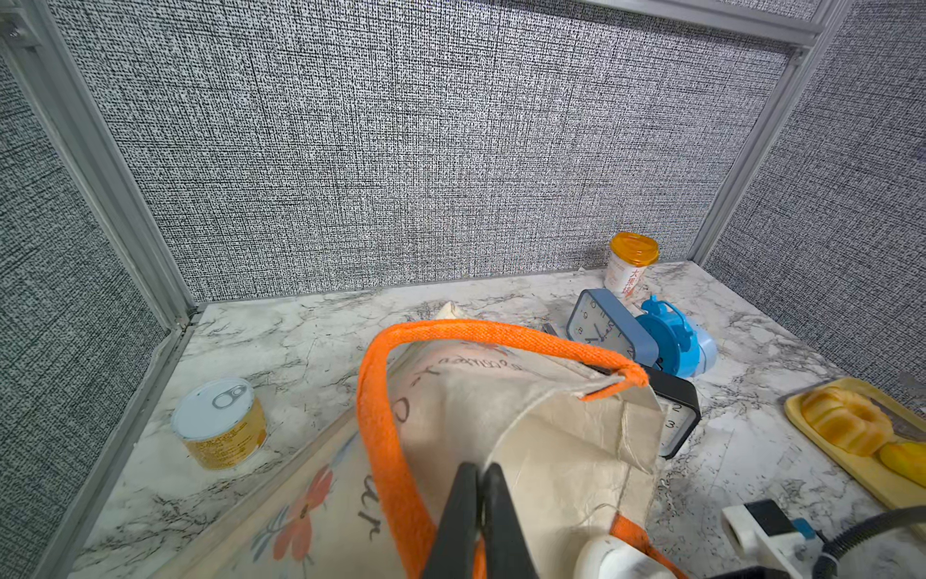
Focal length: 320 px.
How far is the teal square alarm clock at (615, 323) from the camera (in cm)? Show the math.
True size ~ 12.6 cm
Edge pixels: (574, 309), (651, 336)
Size in pixels = sqrt((651 - 574)**2 + (336 - 309)**2) = 82 px
Depth = focal length * true size / size in pixels = 320 * 12.6 / 82 = 49.2 cm
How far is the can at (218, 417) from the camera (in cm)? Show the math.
True size ~ 9.0 cm
Edge pixels: (198, 387), (245, 458)
Size in pixels = sqrt((245 - 198)**2 + (458 - 387)**2) = 85 px
Depth = focal length * true size / size in pixels = 320 * 9.0 / 85 = 33.9 cm
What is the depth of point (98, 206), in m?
0.43
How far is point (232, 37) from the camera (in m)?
0.41
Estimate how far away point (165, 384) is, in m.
0.43
